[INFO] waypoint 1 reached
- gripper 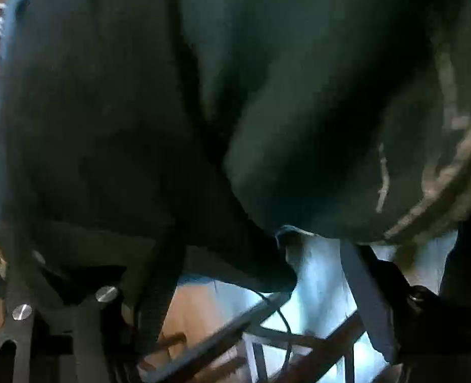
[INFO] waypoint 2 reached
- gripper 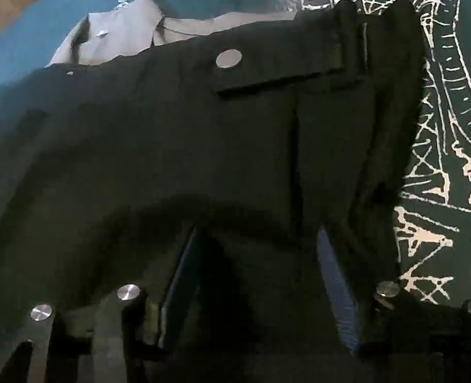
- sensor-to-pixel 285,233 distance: 104 millimeters
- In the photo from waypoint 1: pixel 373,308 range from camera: 78 millimeters
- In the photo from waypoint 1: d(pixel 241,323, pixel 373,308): 535 millimeters
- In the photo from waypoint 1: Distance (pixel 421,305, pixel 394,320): 9 millimeters
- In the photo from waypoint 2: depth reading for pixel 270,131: 117 millimeters
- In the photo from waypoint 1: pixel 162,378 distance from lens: 431 millimeters
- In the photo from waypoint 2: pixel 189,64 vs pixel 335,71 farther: pixel 189,64
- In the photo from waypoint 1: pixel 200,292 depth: 1053 millimeters
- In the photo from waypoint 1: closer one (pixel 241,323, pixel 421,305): pixel 421,305
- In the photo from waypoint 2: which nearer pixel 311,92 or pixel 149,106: pixel 311,92
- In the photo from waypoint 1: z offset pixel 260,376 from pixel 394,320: 584 millimeters
